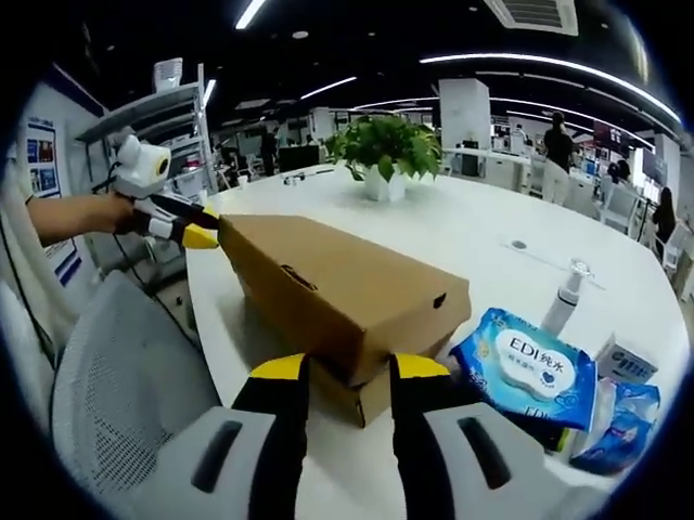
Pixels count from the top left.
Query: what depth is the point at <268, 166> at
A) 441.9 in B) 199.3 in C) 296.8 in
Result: B
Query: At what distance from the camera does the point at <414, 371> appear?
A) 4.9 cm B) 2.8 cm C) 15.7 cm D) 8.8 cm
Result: D
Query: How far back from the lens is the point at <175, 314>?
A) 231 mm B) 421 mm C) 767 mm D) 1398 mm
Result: D
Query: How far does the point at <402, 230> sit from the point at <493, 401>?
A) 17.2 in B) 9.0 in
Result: A
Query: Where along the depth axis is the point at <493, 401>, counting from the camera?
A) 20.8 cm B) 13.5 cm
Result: B
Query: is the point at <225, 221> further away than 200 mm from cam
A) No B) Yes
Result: B
